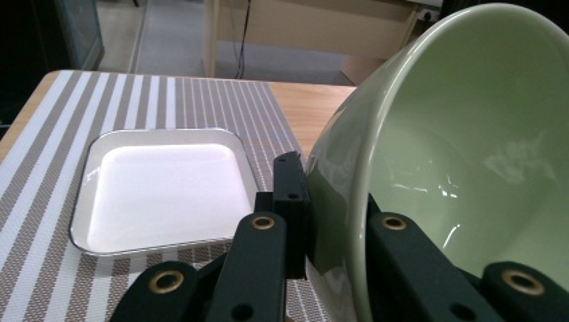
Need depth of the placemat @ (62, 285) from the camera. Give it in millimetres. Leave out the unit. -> 197
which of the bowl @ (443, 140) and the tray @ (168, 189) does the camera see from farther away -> tray
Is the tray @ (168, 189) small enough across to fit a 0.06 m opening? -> nope
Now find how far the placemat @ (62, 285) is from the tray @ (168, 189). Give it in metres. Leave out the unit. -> 0.108
